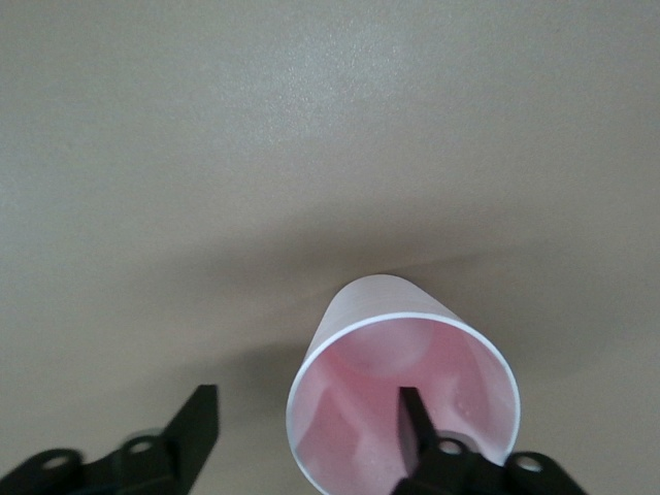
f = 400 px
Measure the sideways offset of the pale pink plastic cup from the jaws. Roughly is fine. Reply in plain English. Approximately 0.04 metres to the right.
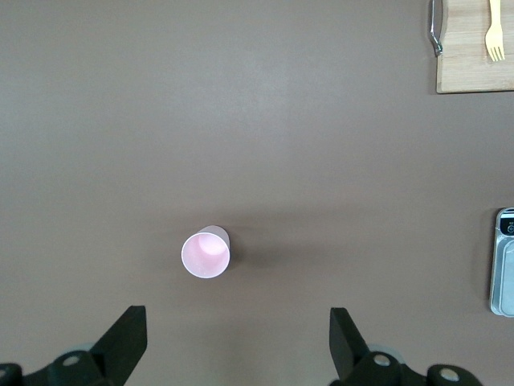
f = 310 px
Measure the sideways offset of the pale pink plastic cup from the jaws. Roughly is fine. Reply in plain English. Approximately 0.09 metres to the left.
